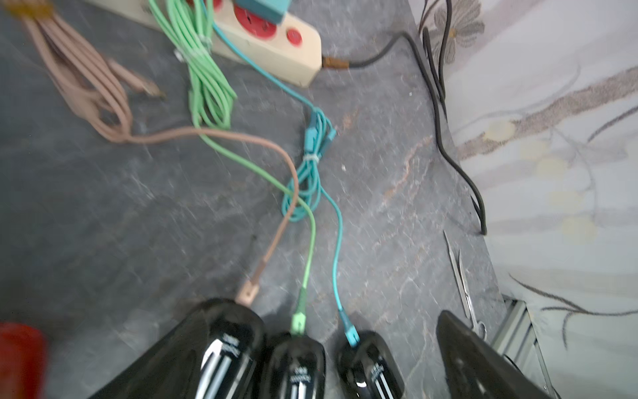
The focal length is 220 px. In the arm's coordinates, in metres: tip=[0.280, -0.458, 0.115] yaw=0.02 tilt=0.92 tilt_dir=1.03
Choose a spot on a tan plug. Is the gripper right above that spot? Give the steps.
Tan plug: pixel (249, 293)
Going straight down, the gripper lands at: (251, 296)
Error right in the image: about -0.008 m
Error up in the image: about 0.004 m
Image right, in the arm's axes = (cos(yaw), sin(yaw)) = (cos(0.02), sin(0.02)) = (1.000, 0.020)
Image up, in the arm's axes = (-sin(yaw), cos(yaw)) = (-0.020, 1.000)
Move = error right * image right + error up * image up = -0.008 * (1.000, 0.020) + 0.004 * (-0.020, 1.000) = (-0.008, 0.004) m
Goal = tip + move = (0.280, -0.458) + (-0.008, 0.004) = (0.272, -0.454) m
Length of the move = sqrt((-0.008)^2 + 0.004^2) = 0.009 m
Lined up (within 0.02 m)? 0.009 < 0.02, so yes
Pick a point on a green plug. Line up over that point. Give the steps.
Green plug: pixel (299, 319)
Going straight down, the gripper lands at: (251, 296)
Error right in the image: about 0.033 m
Error up in the image: about -0.017 m
Image right, in the arm's axes = (cos(yaw), sin(yaw)) = (cos(0.02), sin(0.02)) = (1.000, 0.020)
Image up, in the arm's axes = (-sin(yaw), cos(yaw)) = (-0.020, 1.000)
Move = error right * image right + error up * image up = 0.033 * (1.000, 0.020) + (-0.017) * (-0.020, 1.000) = (0.033, -0.016) m
Goal = tip + move = (0.280, -0.458) + (0.033, -0.016) = (0.313, -0.474) m
Length of the move = sqrt(0.033^2 + (-0.016)^2) = 0.037 m
Lined up before the move (within 0.02 m)? 0.037 >= 0.02, so no
